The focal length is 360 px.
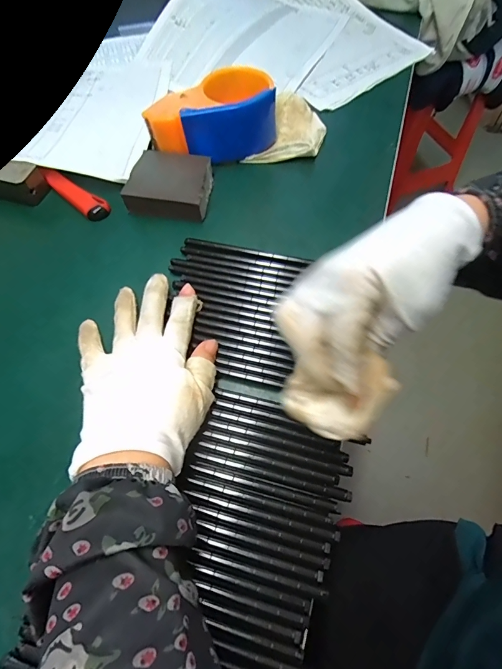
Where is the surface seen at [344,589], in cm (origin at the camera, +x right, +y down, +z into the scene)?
(9.0, 24.8, 34.5)

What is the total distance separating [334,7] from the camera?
55.2 centimetres

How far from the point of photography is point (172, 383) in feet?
0.802

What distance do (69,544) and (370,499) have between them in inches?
36.09

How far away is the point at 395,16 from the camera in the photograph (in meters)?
0.547

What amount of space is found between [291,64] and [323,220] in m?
0.268

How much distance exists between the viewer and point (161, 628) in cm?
14.9

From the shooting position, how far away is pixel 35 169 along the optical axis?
37.6 cm

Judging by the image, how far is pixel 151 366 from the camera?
10.16 inches

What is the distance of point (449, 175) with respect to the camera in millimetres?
1340

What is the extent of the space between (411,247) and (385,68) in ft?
1.394

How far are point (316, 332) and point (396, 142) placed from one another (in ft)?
1.051

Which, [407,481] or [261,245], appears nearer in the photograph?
[261,245]

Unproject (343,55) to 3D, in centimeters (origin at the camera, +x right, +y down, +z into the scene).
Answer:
(12.8, -38.5, 49.0)

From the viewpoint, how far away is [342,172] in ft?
1.283

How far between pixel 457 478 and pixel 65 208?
1.063m

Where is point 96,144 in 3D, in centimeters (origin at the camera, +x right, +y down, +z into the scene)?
(-17.4, -21.3, 39.9)

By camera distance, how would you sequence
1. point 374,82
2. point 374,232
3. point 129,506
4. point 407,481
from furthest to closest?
point 407,481 > point 374,82 > point 374,232 > point 129,506

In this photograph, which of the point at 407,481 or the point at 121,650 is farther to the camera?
the point at 407,481

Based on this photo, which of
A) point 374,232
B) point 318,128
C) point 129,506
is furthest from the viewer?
point 318,128

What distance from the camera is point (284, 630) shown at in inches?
8.14

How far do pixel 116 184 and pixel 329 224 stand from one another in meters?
0.229

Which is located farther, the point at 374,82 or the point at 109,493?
the point at 374,82
